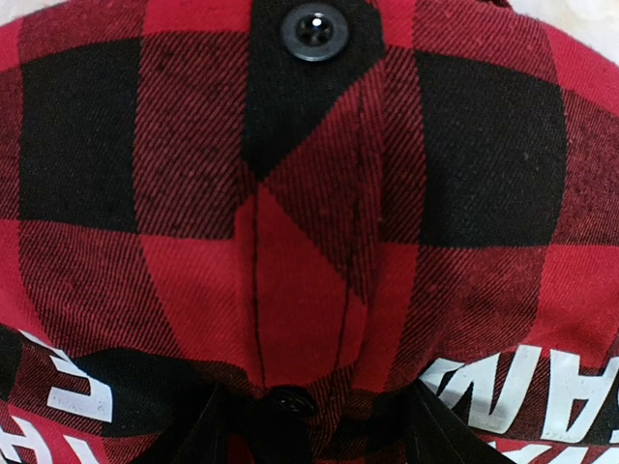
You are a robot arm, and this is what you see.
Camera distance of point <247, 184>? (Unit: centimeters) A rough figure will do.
Somewhere near 6cm.
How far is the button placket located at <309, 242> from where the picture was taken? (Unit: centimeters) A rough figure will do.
It's about 7cm away.
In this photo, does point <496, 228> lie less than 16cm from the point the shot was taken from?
Yep.
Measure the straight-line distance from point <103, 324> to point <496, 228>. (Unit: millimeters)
Best guess: 99mm.
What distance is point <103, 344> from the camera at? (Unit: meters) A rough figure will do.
About 0.07m from the camera.
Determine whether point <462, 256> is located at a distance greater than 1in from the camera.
Yep.
